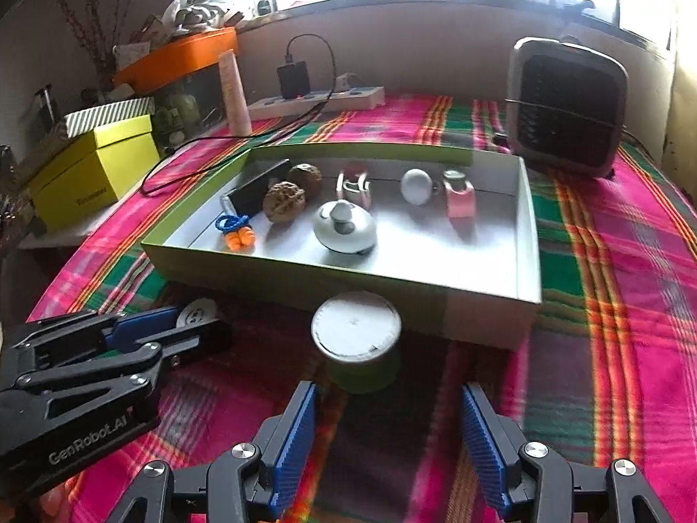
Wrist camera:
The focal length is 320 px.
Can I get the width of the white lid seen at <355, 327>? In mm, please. 35 millimeters
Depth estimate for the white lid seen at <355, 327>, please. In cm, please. 12.1 centimeters
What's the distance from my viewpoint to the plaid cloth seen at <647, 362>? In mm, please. 129 millimeters
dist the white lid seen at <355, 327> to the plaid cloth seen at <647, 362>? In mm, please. 157 millimeters
